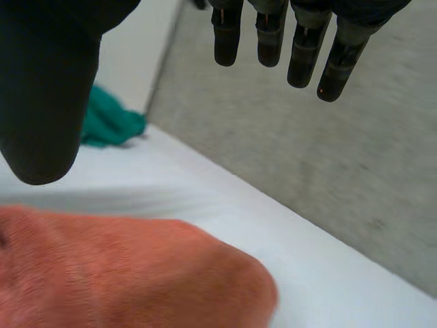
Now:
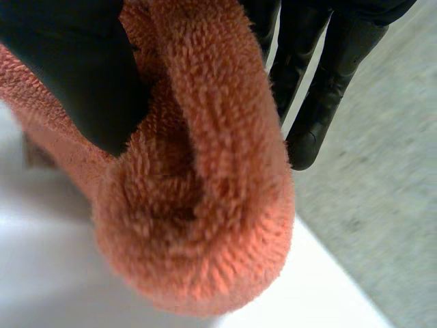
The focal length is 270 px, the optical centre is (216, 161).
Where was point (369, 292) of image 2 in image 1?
[414, 282]
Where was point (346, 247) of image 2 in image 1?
[379, 247]
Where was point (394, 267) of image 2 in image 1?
[427, 253]
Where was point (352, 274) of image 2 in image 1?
[394, 269]
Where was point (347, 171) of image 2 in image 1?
[355, 180]
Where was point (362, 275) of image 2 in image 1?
[403, 268]
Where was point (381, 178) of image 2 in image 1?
[386, 179]
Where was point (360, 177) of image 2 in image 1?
[368, 183]
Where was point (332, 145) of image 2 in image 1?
[334, 162]
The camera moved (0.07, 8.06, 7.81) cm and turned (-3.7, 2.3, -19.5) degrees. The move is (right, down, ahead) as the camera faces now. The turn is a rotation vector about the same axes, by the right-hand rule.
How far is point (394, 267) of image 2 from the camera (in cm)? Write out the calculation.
Same point in image 1: (427, 253)
Lens distortion: small
Without the rotation = (427, 253) rotated by (3.7, -2.3, 19.5) degrees = (368, 291)
Parallax in x = 368 - 394 = -26 px
Pixels from centre = 368 - 216 = 152 px
Depth = (focal length · move right - pixels from centre · move ahead) / parallax = (270 · 0.07 - 152 · 7.81) / (-26) = (18.9 - 1187.12) / (-26) = -1168.22 / (-26) = 44.9 cm
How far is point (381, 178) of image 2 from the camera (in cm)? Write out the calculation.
Same point in image 1: (386, 179)
Lens distortion: small
Without the rotation = (386, 179) rotated by (3.7, -2.3, 19.5) degrees = (358, 214)
Parallax in y = 214 - 178 = 36 px
Pixels from centre = 214 - 161 = 53 px
Depth = (focal length · move down - pixels from centre · move ahead) / parallax = (270 · 8.06 - 53 · 7.81) / 36 = (2176.2 - 413.93) / 36 = 1762.27 / 36 = 49.0 cm
